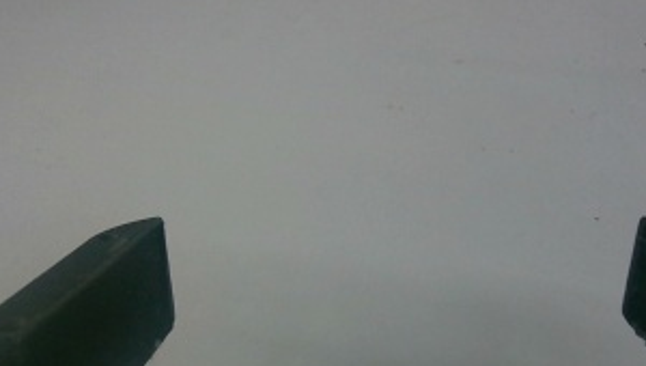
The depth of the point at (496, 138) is 20.9 centimetres.
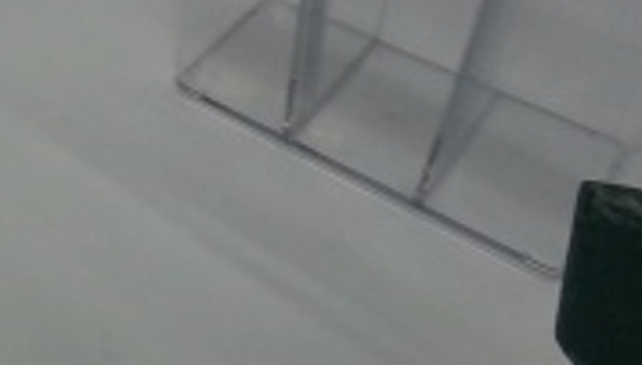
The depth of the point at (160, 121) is 23.2 centimetres.
